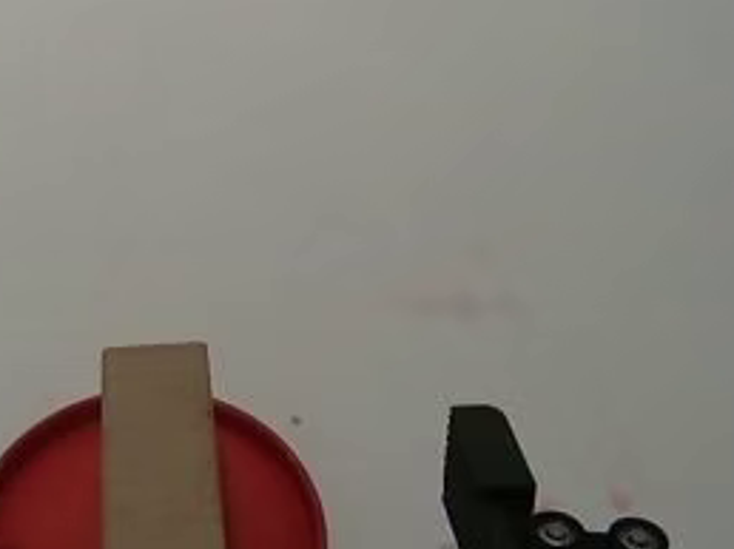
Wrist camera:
Input: whether pixel [206, 157] is farther from the viewer than pixel [27, 448]
Output: yep
Input: Can you estimate how far pixel [27, 448] is from pixel [206, 157], in millimetres? Leave out the unit.
Output: 102
Input: What is the distance between the camera and pixel [396, 354], in millimetres? Leave out the unit.
Output: 245
Input: For this image, is the camera closer to pixel [732, 211] or not, when compared with pixel [243, 325]?
Output: nope
Input: how far away is pixel [396, 354] from pixel [243, 325]
(Unit: millimetres) Leave out the unit.
Output: 33
Input: From where this photo was taken, how far away is pixel [61, 234], in millimetres? Leave out the unit.
Output: 258
